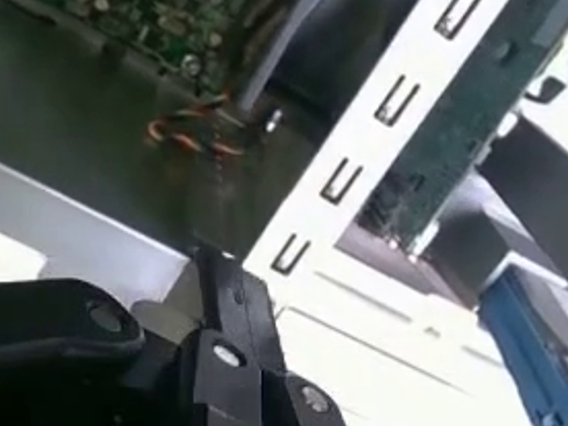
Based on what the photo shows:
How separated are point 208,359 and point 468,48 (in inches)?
4.14

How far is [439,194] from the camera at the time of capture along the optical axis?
303mm

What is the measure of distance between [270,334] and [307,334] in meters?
0.283

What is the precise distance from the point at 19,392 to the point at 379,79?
11.9 cm

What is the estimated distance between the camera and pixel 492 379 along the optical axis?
0.439m

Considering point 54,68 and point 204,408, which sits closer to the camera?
point 204,408

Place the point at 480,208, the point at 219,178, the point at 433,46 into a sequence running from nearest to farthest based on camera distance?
the point at 433,46
the point at 219,178
the point at 480,208

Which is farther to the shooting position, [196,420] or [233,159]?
[233,159]

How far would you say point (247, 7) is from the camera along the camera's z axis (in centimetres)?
27.2

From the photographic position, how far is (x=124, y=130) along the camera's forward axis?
0.275 metres

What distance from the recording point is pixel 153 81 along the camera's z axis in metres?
0.344

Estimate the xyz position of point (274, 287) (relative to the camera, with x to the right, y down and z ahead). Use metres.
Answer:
(-0.003, 0.019, 0.207)

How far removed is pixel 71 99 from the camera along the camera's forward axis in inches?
10.73

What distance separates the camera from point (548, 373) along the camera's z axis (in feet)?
1.007

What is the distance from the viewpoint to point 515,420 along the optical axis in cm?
45.2

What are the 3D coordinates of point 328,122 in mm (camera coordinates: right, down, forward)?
(10, -21, 204)

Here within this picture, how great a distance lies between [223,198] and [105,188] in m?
0.050

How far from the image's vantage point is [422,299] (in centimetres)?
41.3

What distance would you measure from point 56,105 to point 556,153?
194 mm

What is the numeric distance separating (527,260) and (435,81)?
191 millimetres

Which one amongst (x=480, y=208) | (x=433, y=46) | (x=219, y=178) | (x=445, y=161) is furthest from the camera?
(x=480, y=208)

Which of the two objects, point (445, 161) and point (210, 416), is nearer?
point (210, 416)

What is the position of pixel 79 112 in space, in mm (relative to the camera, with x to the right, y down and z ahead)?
(-67, -33, 267)
